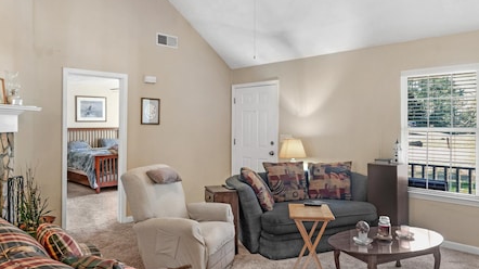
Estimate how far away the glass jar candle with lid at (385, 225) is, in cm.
322.7
